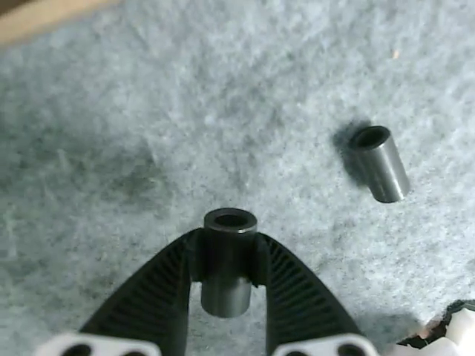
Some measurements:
**Question:** Find the depth of the dark grey metal cylindrical sleeve at 373,146. No need to be exact.
**Answer:** 14 cm

**Question:** How long would the dark grey metal cylindrical sleeve at 373,146 be if I held it up to a ruler? No need to be exact.
**Answer:** 4 cm

